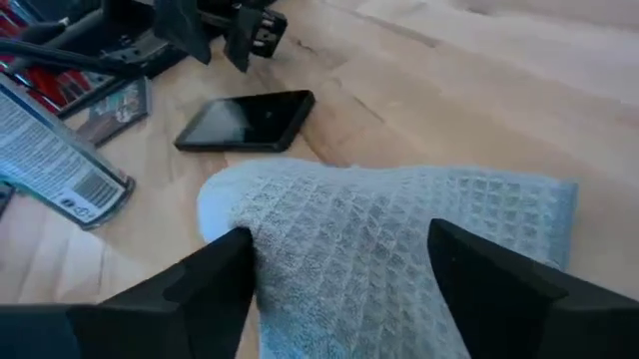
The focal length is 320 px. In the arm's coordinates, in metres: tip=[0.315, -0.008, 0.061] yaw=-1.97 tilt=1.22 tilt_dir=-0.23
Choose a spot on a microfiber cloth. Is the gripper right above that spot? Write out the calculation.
Microfiber cloth: at (351, 303)
Spot straight below the gripper: (361, 258)
Gap right in the picture ~ -0.006 m
Gap up in the picture ~ -0.014 m
Picture right, in the arm's axes = (cos(yaw), sin(yaw)) = (cos(-1.97), sin(-1.97)) = (-0.389, -0.921)
Picture up, in the arm's axes = (-sin(yaw), cos(yaw)) = (0.921, -0.389)
Move = gap right * picture right + gap up * picture up = -0.006 * (-0.389, -0.921) + (-0.014) * (0.921, -0.389) = (-0.011, 0.011) m
Goal = tip + move = (0.315, -0.008) + (-0.011, 0.011) = (0.304, 0.003) m
Distance to move = sqrt((-0.011)**2 + 0.011**2) = 0.016 m
Lined up (within 0.02 m)? 0.016 < 0.02, so yes
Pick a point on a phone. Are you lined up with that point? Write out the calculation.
Phone: at (250, 124)
Spot straight below the gripper: (361, 258)
Gap right in the picture ~ -0.102 m
Gap up in the picture ~ 0.197 m
Picture right, in the arm's axes = (cos(yaw), sin(yaw)) = (cos(-1.97), sin(-1.97)) = (-0.389, -0.921)
Picture up, in the arm's axes = (-sin(yaw), cos(yaw)) = (0.921, -0.389)
Move = gap right * picture right + gap up * picture up = -0.102 * (-0.389, -0.921) + 0.197 * (0.921, -0.389) = (0.221, 0.017) m
Goal = tip + move = (0.315, -0.008) + (0.221, 0.017) = (0.536, 0.009) m
Distance to move = sqrt(0.221**2 + 0.017**2) = 0.222 m
Lined up (within 0.02 m)? 0.222 >= 0.02, so no
